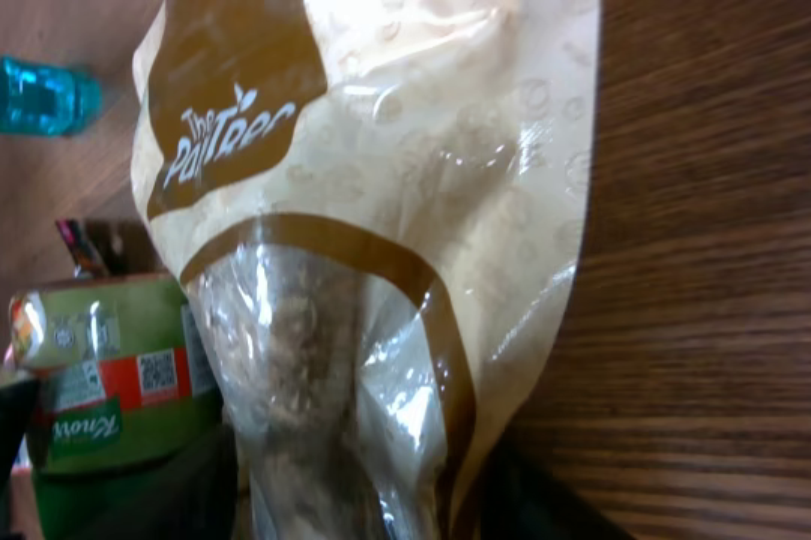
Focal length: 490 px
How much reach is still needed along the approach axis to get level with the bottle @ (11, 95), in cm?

About 18.8 cm.

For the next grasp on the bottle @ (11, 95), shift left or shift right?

Left, no doubt.

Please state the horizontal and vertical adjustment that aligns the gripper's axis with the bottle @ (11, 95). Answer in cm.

Shift 17.7 cm to the left and 5.0 cm up.

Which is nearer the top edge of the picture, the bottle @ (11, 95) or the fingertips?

The bottle @ (11, 95) is nearer the top of the picture than the fingertips.

